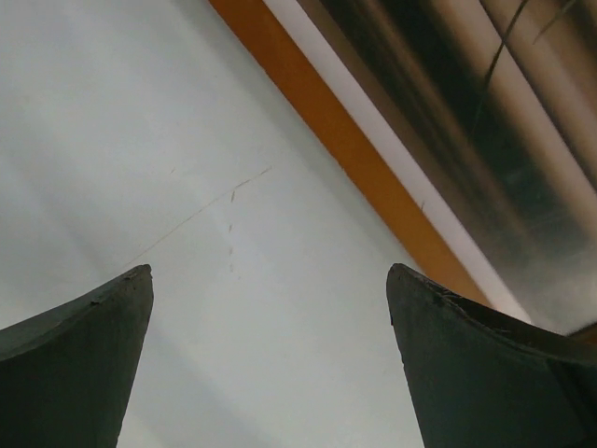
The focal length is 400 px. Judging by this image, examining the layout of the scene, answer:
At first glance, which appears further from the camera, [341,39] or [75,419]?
[341,39]

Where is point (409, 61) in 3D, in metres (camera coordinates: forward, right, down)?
(0.206, 0.056, -0.082)

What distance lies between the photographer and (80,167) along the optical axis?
0.734ft

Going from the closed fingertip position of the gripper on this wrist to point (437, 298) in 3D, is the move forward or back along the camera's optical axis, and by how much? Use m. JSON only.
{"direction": "back", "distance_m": 0.039}

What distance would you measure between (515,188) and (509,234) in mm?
28

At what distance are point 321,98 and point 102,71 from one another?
0.118m

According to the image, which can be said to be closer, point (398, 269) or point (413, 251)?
point (398, 269)

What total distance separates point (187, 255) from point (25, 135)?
0.375 ft

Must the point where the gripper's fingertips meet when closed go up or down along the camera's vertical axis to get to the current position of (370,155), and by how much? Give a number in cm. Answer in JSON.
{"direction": "up", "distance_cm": 5.6}

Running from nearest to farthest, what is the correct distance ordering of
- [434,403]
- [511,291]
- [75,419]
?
[75,419] → [434,403] → [511,291]

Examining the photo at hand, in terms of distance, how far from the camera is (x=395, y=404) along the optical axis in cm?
28.5

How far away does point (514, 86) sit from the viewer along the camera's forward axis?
210mm

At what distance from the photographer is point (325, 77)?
0.211m

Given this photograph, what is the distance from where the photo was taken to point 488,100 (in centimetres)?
21.3

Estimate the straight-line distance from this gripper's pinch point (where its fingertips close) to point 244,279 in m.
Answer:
0.105

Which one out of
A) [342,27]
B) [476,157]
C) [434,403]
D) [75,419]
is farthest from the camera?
[476,157]

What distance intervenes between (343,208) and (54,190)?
0.561ft

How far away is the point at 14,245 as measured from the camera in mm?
238

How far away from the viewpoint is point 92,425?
96 millimetres

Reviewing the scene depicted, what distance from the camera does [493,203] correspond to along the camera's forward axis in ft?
0.763

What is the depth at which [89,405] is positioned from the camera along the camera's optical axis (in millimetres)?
95

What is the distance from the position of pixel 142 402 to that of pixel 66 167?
17.3cm

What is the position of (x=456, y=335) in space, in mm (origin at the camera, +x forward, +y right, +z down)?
(95, 36, 26)

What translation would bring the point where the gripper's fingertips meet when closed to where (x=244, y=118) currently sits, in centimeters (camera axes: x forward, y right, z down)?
(6.9, -1.8, -7.7)

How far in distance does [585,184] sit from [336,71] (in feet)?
0.493

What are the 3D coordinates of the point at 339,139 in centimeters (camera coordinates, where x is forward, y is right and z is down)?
(21.6, 2.1, -4.5)

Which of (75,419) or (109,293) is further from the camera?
(109,293)
